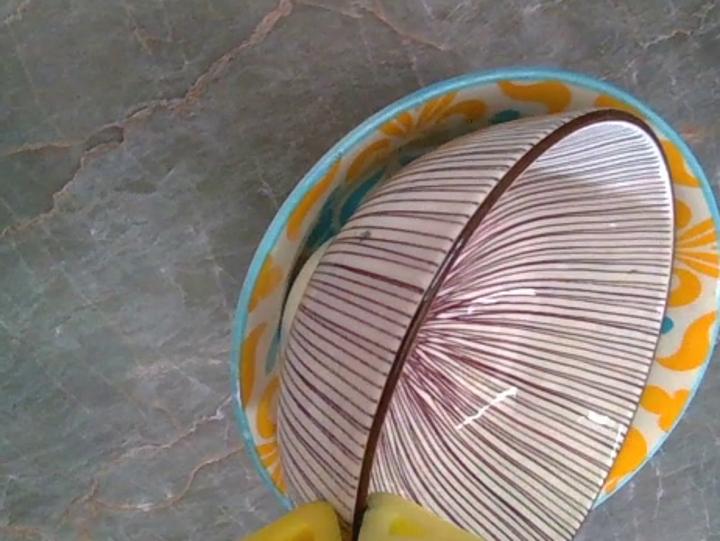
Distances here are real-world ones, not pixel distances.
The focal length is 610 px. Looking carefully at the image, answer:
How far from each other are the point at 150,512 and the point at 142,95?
128mm

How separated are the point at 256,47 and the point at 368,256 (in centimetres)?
8.8

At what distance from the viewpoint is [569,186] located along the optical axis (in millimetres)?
131

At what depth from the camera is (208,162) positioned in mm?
163

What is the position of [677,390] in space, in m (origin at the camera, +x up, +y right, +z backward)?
(-0.031, 0.082, -0.157)

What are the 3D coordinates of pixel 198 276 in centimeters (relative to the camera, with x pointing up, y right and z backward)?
(-0.2, -4.5, -17.2)

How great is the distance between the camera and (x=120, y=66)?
15.0cm

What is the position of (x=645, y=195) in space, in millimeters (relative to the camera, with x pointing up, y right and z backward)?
(16, 60, -130)

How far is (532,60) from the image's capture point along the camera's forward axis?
176 mm

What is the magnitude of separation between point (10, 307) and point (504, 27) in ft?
0.504

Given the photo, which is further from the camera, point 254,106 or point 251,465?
point 251,465

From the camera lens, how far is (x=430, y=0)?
16.4cm

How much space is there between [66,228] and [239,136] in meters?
0.051

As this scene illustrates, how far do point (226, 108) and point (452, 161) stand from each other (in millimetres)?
83

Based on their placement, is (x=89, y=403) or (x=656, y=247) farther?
(x=89, y=403)

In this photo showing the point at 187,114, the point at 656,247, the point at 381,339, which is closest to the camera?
the point at 381,339

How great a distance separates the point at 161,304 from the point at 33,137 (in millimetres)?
53

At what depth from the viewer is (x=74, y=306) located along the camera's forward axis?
16.6 cm

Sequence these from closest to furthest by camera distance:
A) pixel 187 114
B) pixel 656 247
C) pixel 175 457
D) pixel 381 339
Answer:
pixel 381 339 < pixel 656 247 < pixel 187 114 < pixel 175 457

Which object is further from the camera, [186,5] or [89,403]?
[89,403]

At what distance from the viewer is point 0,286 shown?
15.9cm

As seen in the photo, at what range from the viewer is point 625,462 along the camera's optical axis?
0.159 meters

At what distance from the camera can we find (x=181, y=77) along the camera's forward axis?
0.507 feet
